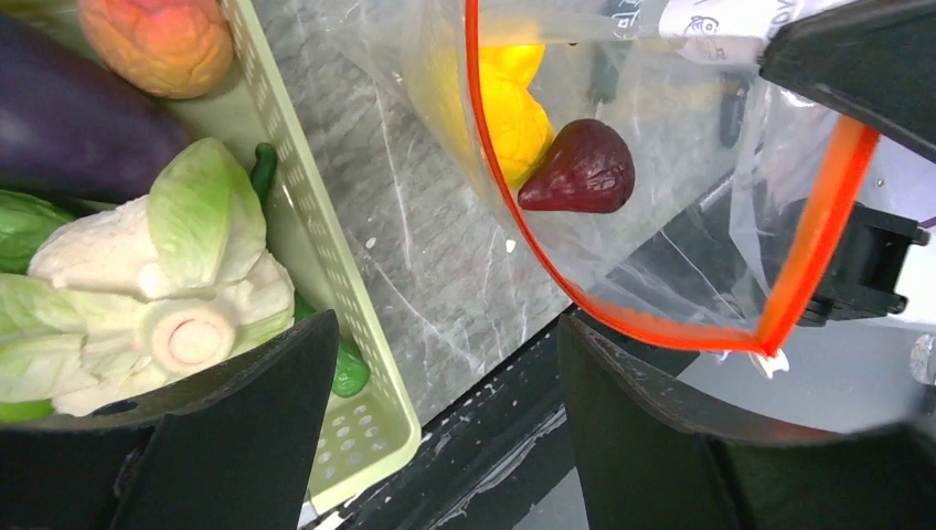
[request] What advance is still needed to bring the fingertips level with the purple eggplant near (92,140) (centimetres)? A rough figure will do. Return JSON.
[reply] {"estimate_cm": 9}
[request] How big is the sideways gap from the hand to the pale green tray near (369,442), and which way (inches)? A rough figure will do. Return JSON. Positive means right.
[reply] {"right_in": -2}
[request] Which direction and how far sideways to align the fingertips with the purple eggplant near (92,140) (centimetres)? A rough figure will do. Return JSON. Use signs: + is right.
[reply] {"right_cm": -16}
